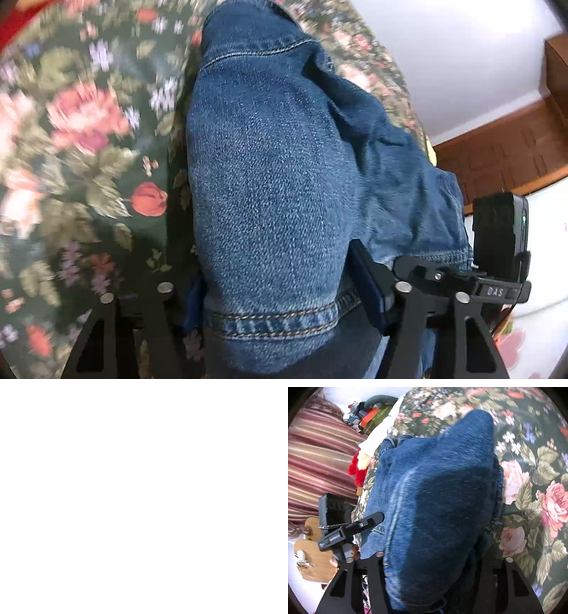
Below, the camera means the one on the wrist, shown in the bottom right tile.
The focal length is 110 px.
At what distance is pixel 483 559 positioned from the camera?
72mm

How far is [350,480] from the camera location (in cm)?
129.9

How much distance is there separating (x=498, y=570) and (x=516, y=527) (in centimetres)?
5.5

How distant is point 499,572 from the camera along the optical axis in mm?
59

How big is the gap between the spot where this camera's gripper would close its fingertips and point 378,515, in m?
0.087

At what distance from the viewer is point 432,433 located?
182 millimetres

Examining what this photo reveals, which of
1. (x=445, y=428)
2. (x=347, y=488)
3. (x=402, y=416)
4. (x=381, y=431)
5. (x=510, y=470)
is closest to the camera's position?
(x=510, y=470)

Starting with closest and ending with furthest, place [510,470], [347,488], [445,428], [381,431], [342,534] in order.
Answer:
[510,470], [342,534], [445,428], [381,431], [347,488]

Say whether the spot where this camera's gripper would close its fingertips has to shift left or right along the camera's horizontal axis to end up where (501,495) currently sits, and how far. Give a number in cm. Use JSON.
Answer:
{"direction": "right", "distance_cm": 7.1}

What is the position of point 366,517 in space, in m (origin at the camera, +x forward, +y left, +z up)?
(0.147, 0.097, -0.020)

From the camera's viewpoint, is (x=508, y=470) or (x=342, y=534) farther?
(x=342, y=534)

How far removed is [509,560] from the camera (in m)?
0.062

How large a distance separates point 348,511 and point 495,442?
1.370 metres

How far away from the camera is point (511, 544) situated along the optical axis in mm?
86

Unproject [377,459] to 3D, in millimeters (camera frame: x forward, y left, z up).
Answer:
(357, 202, 177)

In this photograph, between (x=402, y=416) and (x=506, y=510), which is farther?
(x=402, y=416)

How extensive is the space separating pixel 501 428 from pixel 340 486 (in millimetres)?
1809

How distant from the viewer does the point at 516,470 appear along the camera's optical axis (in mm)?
83

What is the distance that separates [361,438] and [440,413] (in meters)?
1.710

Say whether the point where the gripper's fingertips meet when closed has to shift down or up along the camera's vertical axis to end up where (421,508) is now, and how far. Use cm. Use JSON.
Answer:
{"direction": "up", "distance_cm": 3.4}

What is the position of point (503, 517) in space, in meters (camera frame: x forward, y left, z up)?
(0.100, -0.084, -0.014)

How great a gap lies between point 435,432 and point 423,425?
47 millimetres

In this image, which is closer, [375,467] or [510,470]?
[510,470]

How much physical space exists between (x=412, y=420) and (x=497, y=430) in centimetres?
24.1

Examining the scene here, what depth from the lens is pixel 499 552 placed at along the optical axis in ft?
0.301

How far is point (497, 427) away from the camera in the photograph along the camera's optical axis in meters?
0.087

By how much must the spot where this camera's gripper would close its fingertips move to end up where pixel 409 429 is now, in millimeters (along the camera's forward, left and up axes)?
(109, 54, 244)
